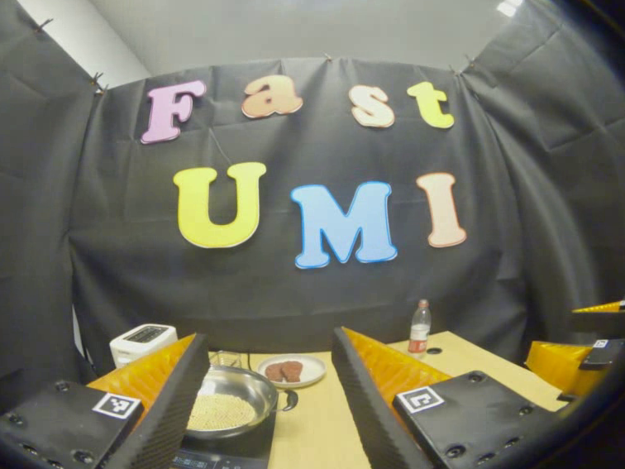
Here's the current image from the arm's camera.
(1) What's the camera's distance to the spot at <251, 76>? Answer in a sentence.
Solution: The image puts the spot at <251, 76> at a depth of 101.6 centimetres.
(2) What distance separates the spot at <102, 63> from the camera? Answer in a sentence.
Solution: The spot at <102, 63> appears at a camera distance of 124.7 centimetres.
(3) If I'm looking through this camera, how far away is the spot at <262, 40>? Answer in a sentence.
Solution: The estimated depth of the spot at <262, 40> from the camera is 206.6 centimetres.
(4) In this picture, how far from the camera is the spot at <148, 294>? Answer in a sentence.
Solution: The distance between the lens and the spot at <148, 294> is 82.0 centimetres.
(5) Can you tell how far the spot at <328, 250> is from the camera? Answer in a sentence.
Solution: Along the camera's viewing axis, the spot at <328, 250> is 93.5 centimetres out.
